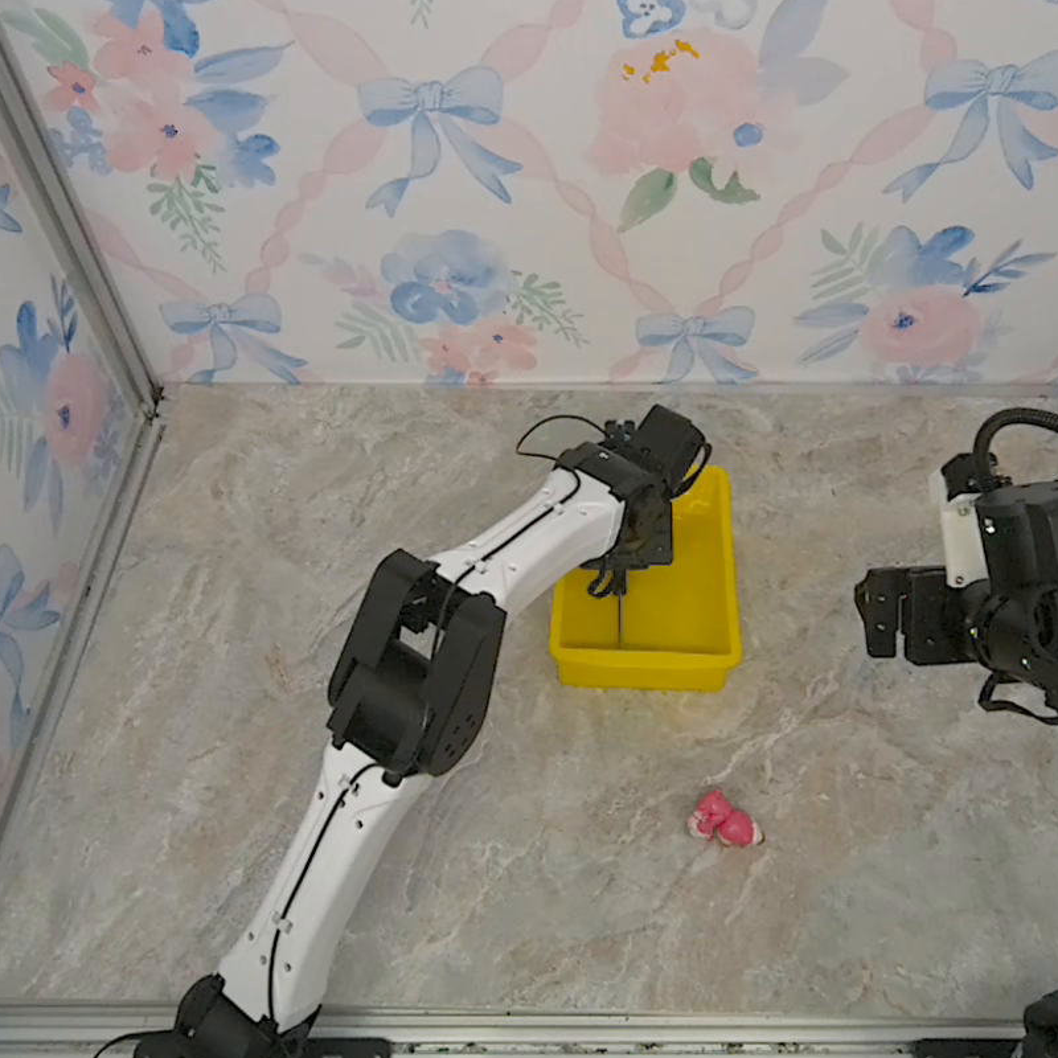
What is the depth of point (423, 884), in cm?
86.0
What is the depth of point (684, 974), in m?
0.813
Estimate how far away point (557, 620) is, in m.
0.942
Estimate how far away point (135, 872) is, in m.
0.863
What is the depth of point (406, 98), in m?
0.971
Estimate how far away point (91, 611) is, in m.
1.046
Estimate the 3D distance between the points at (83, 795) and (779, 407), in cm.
85.6
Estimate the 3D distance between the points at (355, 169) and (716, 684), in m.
0.646
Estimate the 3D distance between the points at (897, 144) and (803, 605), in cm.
48.4
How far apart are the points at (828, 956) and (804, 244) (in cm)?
72.3
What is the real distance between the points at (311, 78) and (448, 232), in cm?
21.3
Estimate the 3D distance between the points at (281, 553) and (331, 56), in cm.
50.8
